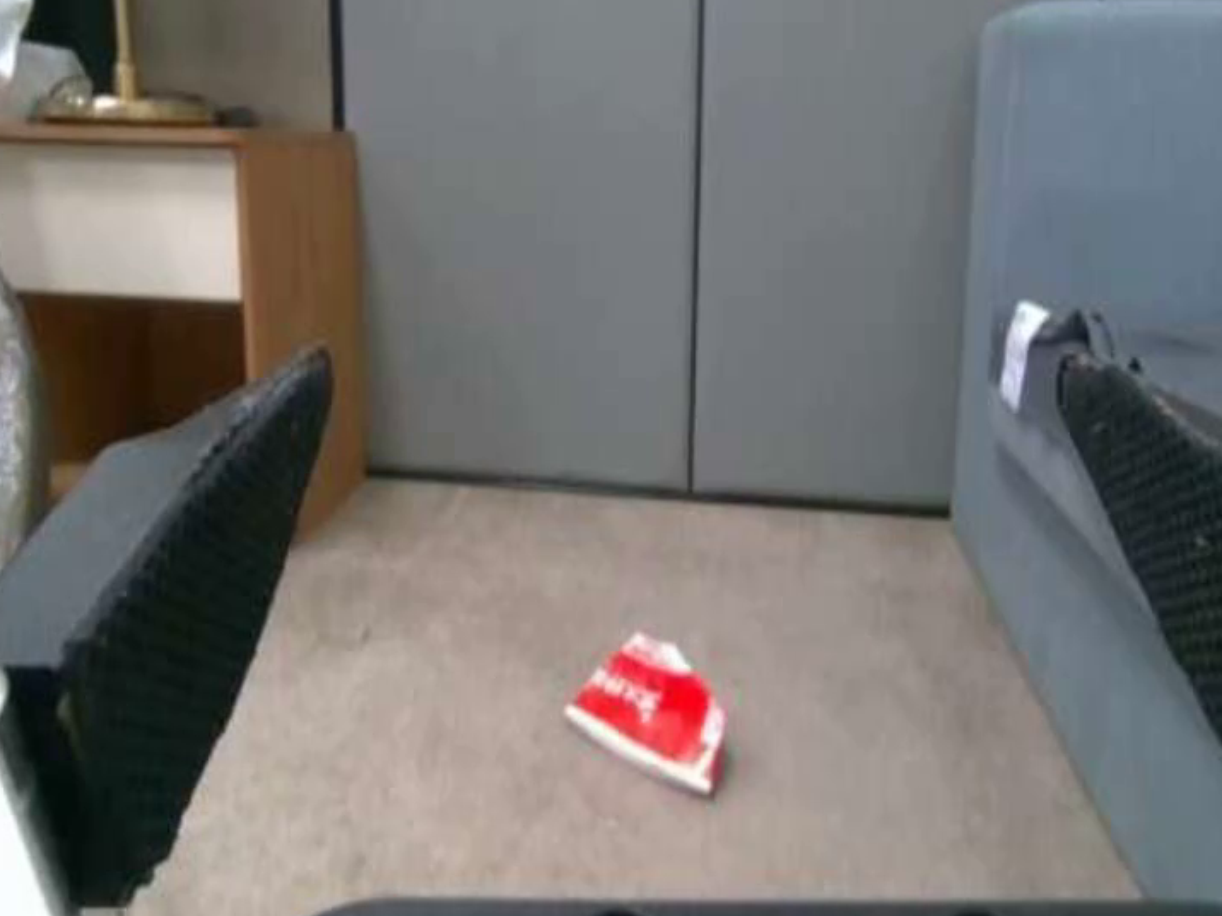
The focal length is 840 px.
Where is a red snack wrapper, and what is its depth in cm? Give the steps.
Location: (645, 706)
Endpoints: (600, 666), (721, 759)
Span in the image = sqrt((721 - 600)^2 + (759 - 666)^2) = 153 px
True span: about 14.7 cm
Depth = focal length * true span / span in the image = 840 * 14.7 / 153 = 80.7 cm
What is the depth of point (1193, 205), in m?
0.97
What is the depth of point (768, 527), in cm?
125.5
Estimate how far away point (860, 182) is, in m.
1.22
